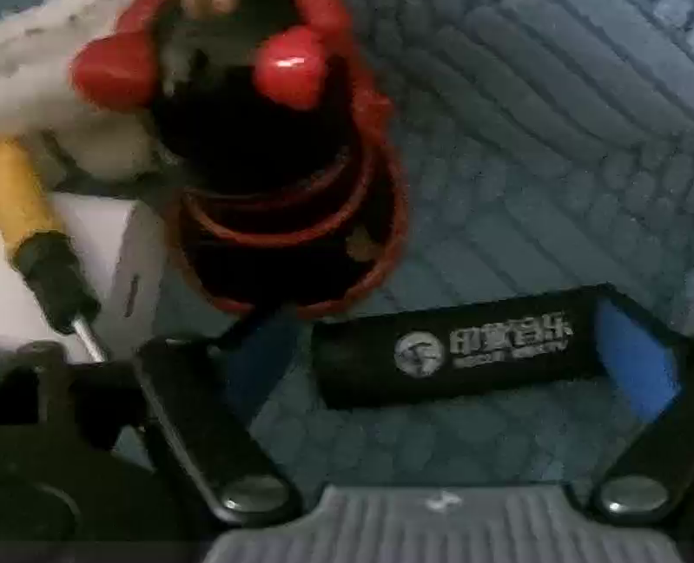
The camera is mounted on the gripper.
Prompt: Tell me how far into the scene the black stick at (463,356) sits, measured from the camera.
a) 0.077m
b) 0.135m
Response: b

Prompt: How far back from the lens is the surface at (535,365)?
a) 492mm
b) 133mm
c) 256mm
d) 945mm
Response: b

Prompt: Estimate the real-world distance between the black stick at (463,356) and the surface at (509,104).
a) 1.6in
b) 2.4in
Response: b

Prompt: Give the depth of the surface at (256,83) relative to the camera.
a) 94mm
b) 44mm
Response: a

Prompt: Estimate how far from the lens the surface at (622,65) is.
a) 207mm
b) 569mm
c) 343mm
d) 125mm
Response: d

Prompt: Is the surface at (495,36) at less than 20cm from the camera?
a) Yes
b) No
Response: a

